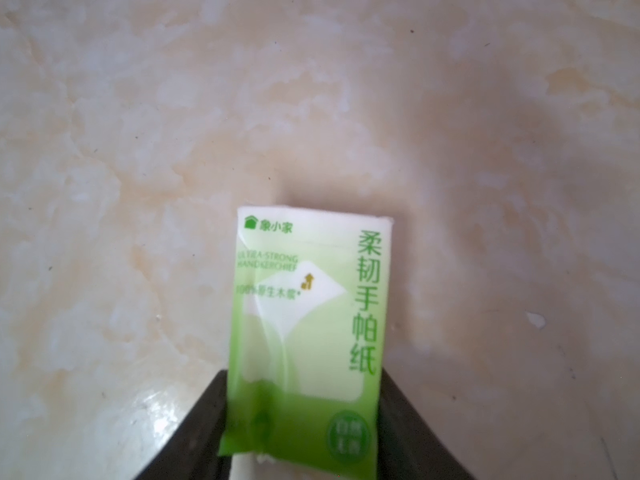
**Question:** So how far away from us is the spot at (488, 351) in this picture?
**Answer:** The spot at (488, 351) sits about 109 mm away.

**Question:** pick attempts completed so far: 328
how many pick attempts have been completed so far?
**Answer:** 328 pick attempts

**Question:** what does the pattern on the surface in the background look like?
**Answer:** it has a mottled, marble-like pattern in beige and cream.

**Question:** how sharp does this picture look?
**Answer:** a bit soft and blurry

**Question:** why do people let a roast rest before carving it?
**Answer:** resting helps the meat hold on to its juices when it's cut.

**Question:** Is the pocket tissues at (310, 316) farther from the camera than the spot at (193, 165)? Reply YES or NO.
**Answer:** NO

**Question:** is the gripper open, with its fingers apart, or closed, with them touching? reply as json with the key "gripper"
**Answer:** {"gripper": "open"}

